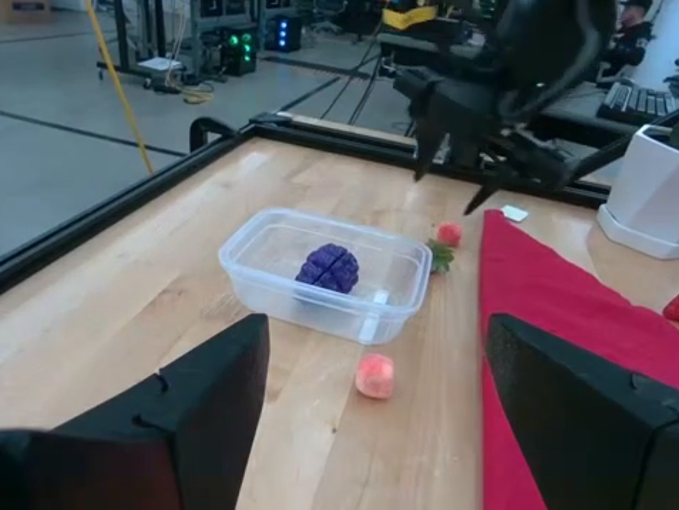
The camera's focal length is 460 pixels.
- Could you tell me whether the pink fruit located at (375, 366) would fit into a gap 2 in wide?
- Yes.
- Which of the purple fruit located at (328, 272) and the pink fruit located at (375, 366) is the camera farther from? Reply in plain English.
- Seen from the camera, of the purple fruit located at (328, 272) and the pink fruit located at (375, 366) the further one is the purple fruit.
